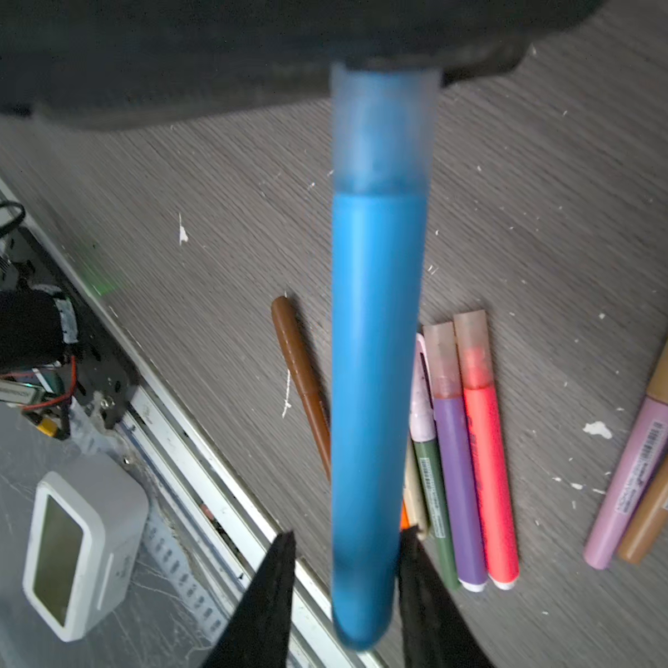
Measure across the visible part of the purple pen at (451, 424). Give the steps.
True size ≈ 13.0 cm
Edge pixels: (437, 325), (475, 591)
Size in the image = √((475 - 437)² + (591 - 325)²) = 269 px
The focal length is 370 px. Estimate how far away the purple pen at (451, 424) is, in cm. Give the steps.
Depth = focal length · true size / size in the image = 370 · 13.0 / 269 = 17.9 cm
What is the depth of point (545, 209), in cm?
17.3
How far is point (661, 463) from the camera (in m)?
0.16
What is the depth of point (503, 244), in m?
0.18
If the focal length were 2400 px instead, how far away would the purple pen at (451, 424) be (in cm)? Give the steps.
Depth = focal length · true size / size in the image = 2400 · 13.0 / 269 = 116.0 cm
